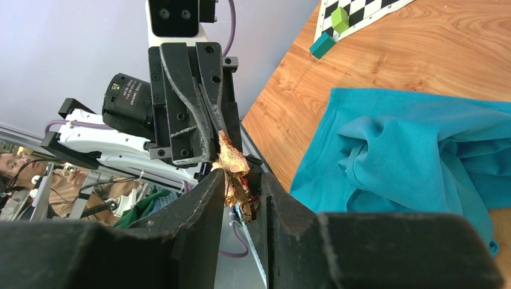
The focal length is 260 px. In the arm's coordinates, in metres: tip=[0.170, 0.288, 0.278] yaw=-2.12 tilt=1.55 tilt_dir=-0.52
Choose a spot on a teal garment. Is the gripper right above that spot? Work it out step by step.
Teal garment: at (408, 153)
Spot straight below the gripper: (242, 174)
Error right in the image ≈ 0.048 m
Error up in the image ≈ 0.053 m
Image right, in the arm's axes = (cos(yaw), sin(yaw)) = (cos(-2.12), sin(-2.12)) = (-0.522, -0.853)
Image up, in the arm's axes = (-sin(yaw), cos(yaw)) = (0.853, -0.522)
Move = error right × image right + error up × image up = 0.048 × (-0.522, -0.853) + 0.053 × (0.853, -0.522) = (0.020, -0.069) m
Goal = tip + move = (0.170, 0.288) + (0.020, -0.069) = (0.190, 0.219) m
Distance to move = √(0.020² + (-0.069)²) = 0.072 m
Lined up (within 0.02 m)? 0.072 ≥ 0.02, so no
